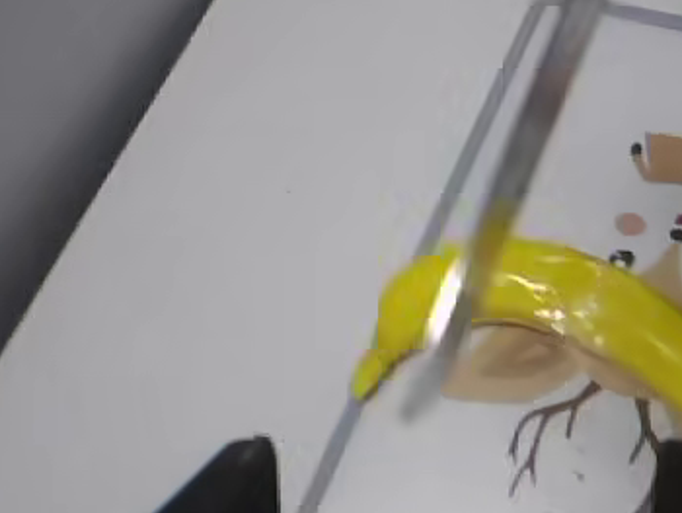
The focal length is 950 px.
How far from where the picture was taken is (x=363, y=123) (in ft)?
1.47

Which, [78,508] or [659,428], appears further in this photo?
[78,508]

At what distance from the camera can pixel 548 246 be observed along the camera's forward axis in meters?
0.39

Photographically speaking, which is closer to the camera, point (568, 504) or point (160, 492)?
point (568, 504)

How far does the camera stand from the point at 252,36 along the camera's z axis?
1.611 feet

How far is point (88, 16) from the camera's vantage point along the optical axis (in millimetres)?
532

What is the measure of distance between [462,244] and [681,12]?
145 millimetres

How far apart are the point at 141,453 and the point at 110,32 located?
0.793ft

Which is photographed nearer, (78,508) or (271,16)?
(78,508)

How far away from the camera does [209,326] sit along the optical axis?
1.440 ft

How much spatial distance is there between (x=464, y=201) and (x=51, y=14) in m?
0.24

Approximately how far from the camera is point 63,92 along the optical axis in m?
0.53

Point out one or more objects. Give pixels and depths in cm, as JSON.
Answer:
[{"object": "blade", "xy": [530, 168], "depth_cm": 40.9}]

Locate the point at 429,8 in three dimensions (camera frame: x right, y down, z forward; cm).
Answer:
(4.3, -11.9, 45.8)

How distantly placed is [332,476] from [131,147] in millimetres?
202

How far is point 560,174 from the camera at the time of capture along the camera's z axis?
1.344 feet

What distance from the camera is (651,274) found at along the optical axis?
38.1cm

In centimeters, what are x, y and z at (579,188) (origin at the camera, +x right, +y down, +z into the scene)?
(10.3, -3.0, 40.5)
